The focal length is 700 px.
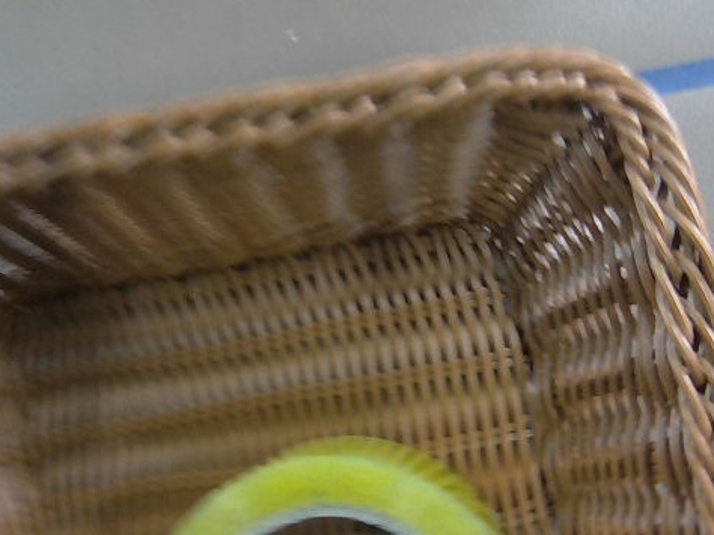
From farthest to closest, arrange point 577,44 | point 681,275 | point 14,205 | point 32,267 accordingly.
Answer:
point 577,44
point 32,267
point 14,205
point 681,275

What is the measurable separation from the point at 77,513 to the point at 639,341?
0.19 metres

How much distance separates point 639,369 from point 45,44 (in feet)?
0.78

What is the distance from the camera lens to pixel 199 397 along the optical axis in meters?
0.24

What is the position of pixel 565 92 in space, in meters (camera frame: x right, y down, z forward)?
(0.054, -0.045, 0.181)

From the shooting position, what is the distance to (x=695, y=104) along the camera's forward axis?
25.1 cm

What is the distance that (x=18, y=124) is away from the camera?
0.26 m

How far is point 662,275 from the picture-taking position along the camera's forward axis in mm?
175

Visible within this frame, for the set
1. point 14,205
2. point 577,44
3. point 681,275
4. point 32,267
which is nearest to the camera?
point 681,275

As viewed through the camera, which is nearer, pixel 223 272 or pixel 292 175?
pixel 292 175

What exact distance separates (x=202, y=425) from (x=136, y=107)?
0.12m

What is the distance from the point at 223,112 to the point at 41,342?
11.6 cm

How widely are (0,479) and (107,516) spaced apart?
3.7 cm

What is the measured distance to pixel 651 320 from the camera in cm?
18.2

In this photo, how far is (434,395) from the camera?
0.767 feet

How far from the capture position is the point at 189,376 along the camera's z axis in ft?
0.79

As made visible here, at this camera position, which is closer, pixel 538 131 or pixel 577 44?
pixel 538 131

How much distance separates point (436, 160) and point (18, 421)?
0.550 feet

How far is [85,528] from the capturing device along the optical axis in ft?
0.78

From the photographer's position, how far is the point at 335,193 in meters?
0.21

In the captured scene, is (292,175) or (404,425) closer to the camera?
(292,175)

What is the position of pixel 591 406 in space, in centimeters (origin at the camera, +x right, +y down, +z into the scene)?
(6.9, 4.1, 20.6)

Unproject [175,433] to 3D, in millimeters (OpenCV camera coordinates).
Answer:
(-62, 57, 239)
